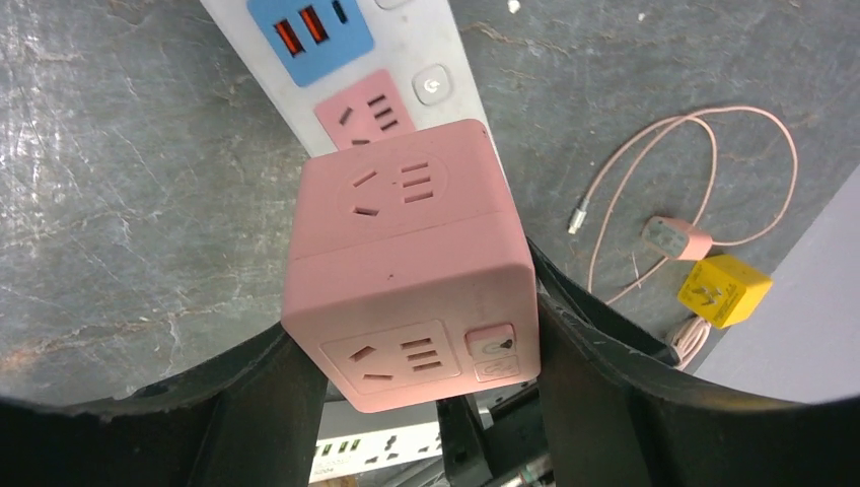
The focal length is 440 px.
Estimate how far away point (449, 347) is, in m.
0.113
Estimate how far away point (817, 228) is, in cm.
63.8
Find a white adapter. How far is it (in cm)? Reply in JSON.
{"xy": [356, 63], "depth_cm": 17.1}
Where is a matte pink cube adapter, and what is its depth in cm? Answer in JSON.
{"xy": [410, 314], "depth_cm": 10.2}
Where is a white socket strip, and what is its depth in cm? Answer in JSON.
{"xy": [416, 48], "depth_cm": 17.8}
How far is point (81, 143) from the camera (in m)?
0.169
